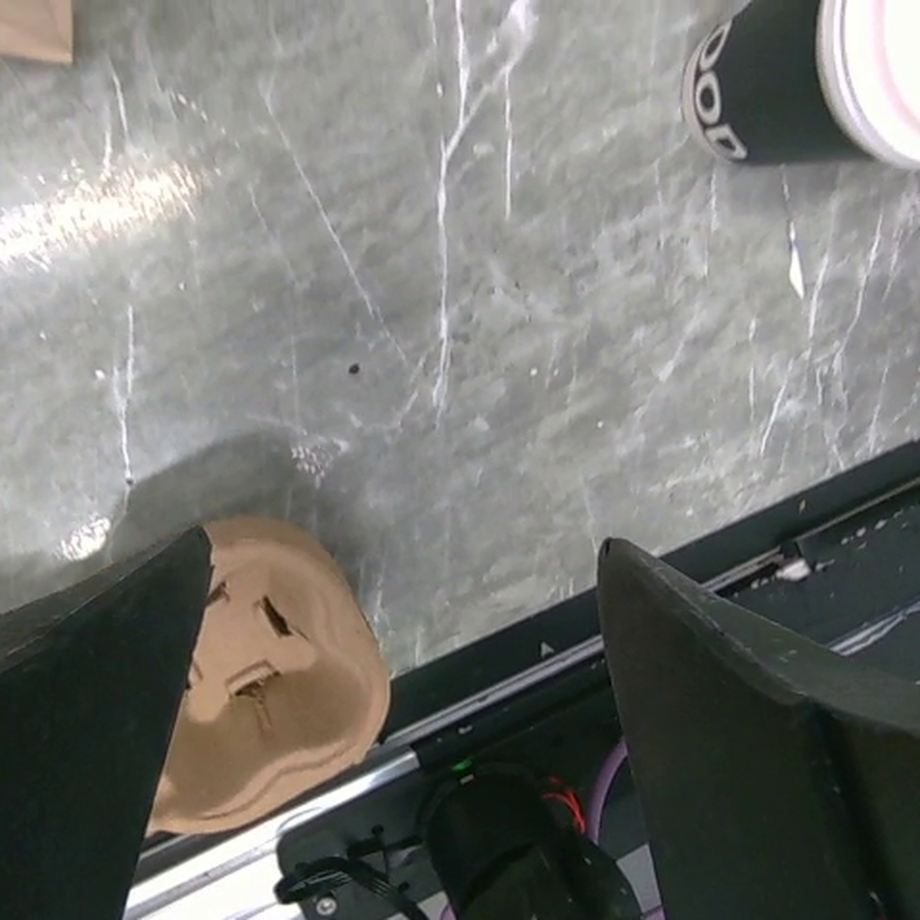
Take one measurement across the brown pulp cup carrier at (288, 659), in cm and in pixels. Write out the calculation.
Physical size ≈ 11.0 cm
Edges: (258, 818), (312, 537)
Apparent size = √((312 − 258)² + (818 − 537)²) = 286 px
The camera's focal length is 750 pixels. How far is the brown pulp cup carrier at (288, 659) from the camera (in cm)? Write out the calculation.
Distance from the camera = focal length × physical size / apparent size = 750 × 11.0 / 286 = 28.8 cm
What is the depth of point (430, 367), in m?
0.333
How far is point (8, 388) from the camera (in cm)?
28.8
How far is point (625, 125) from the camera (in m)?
0.332
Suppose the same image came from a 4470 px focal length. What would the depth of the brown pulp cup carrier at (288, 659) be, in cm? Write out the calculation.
Distance from the camera = focal length × physical size / apparent size = 4470 × 11.0 / 286 = 171.9 cm
